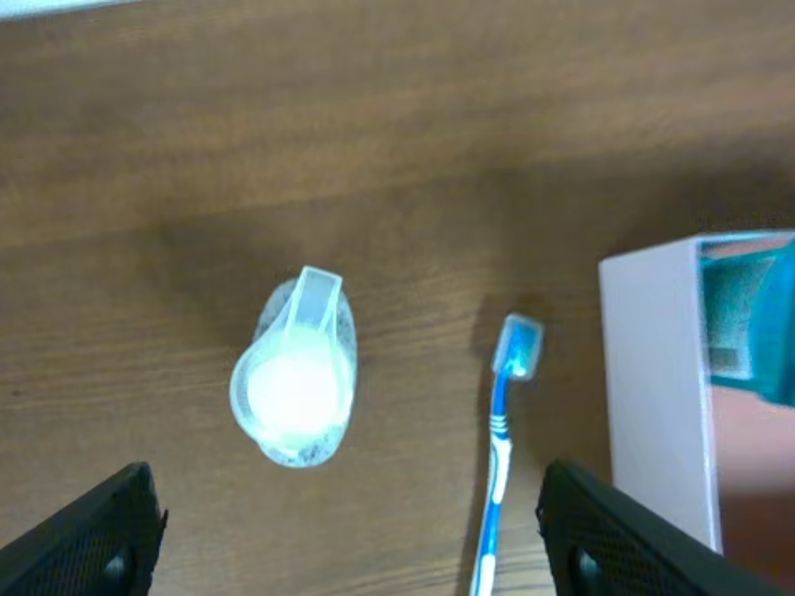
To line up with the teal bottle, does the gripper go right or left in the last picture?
Right.
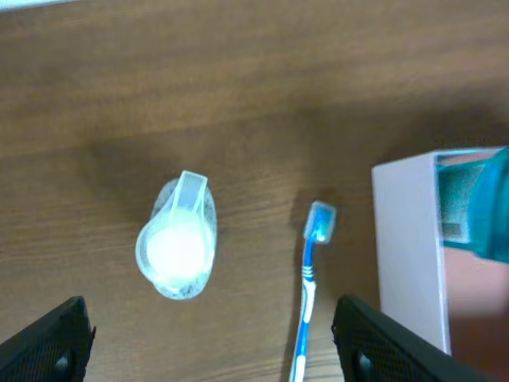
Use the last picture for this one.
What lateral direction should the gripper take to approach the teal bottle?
Right.
